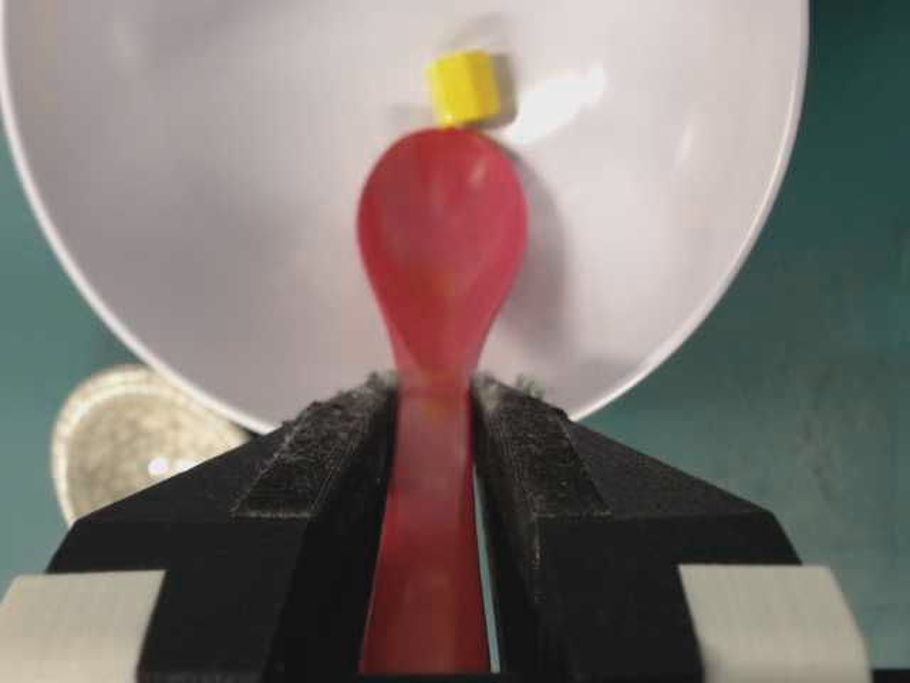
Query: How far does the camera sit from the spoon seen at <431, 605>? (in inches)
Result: I'd say 4.6 inches.
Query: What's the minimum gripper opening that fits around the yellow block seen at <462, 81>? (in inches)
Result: Probably around 0.6 inches.
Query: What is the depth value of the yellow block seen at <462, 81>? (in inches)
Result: The yellow block seen at <462, 81> sits about 8.1 inches away.
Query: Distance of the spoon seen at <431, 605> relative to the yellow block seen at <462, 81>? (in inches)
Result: The distance is about 5.1 inches.
